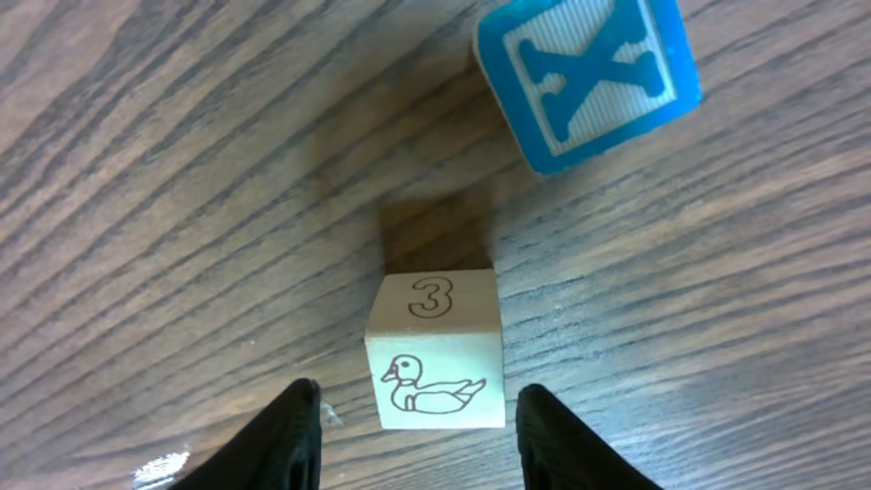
**Question:** Does the pale cube seen at (433,346) fall inside a 30 mm radius around the gripper's fingertips?
**Answer:** yes

**Question:** Compared with the blue cube seen at (588,74), is the gripper farther left?
**Answer:** yes

**Question:** Which vertical direction in the frame moves the gripper toward the blue cube seen at (588,74)?
**Answer:** up

